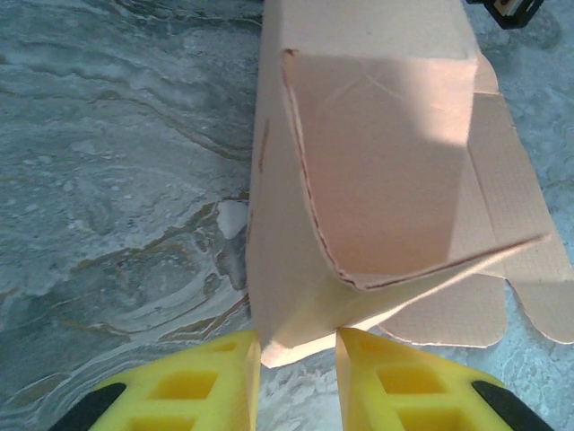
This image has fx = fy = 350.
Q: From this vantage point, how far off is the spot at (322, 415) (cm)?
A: 13.3 centimeters
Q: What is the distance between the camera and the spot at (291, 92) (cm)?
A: 6.6 centimeters
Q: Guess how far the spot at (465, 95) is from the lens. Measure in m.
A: 0.067 meters
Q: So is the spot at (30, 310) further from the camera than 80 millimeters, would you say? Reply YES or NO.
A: YES
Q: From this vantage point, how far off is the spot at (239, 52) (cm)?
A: 21.7 centimeters
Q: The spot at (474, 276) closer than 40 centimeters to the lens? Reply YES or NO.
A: YES
